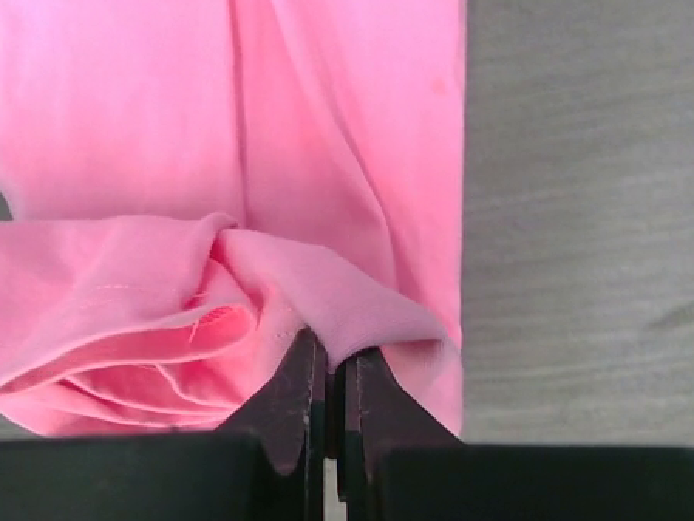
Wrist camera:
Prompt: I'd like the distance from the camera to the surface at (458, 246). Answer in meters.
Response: Somewhere near 0.236m.

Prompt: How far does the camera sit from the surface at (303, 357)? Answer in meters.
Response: The surface at (303, 357) sits about 0.120m away.

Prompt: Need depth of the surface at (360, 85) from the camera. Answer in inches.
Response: Approximately 9.2in.

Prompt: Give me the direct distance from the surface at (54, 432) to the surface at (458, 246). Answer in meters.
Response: About 0.157m, straight-line.

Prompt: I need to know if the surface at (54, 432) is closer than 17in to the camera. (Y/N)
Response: Y

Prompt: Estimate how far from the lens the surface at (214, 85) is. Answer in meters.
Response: 0.241m or so.

